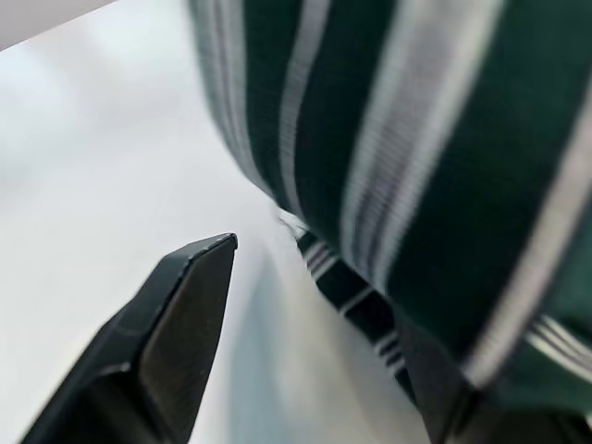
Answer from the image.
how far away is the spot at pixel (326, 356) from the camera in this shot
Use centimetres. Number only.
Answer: 10.0
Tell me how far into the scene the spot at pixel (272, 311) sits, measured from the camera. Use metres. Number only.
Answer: 0.112
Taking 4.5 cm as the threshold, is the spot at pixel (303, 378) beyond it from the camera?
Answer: yes
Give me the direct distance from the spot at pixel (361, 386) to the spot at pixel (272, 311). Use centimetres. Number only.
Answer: 4.1
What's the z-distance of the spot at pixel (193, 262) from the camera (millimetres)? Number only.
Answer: 69
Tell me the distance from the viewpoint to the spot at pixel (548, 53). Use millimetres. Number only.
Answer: 40
